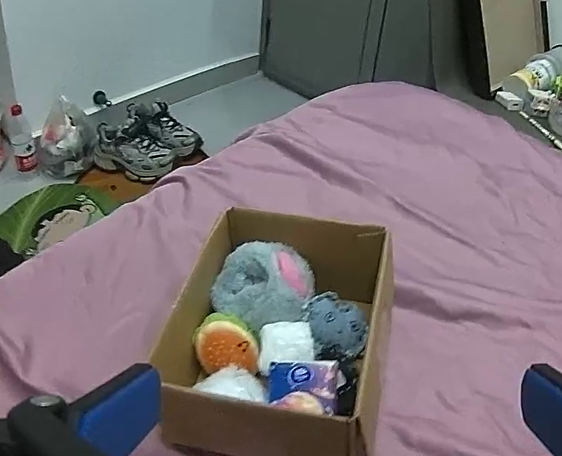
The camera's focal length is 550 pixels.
Of the surface at (62, 378) and the surface at (108, 257), the one in front from the camera's view is the surface at (62, 378).
Along the camera's viewing axis, the surface at (83, 71) is 1.436m out.
From where the picture was taken, the surface at (230, 96) is about 1.792m away.
The distance from the camera to the surface at (283, 164) is 0.692m.
A straight line from the surface at (283, 164) to the surface at (83, 71) would be 0.999m long.
Relative to the camera, the surface at (478, 150) is deeper than the surface at (214, 204) by 0.110m.
